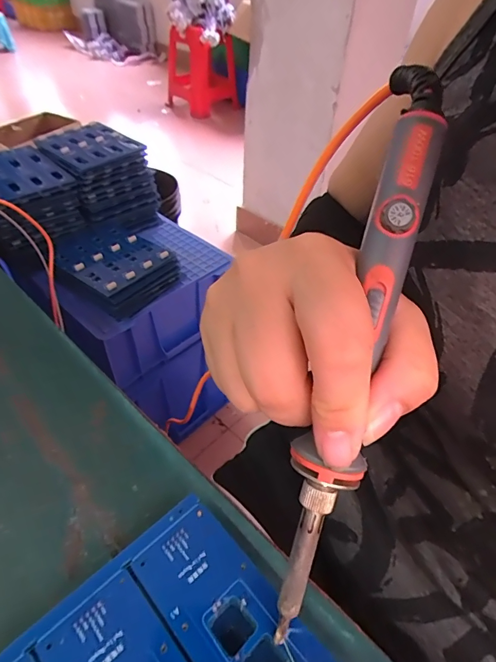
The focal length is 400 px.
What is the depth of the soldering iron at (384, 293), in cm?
14.4
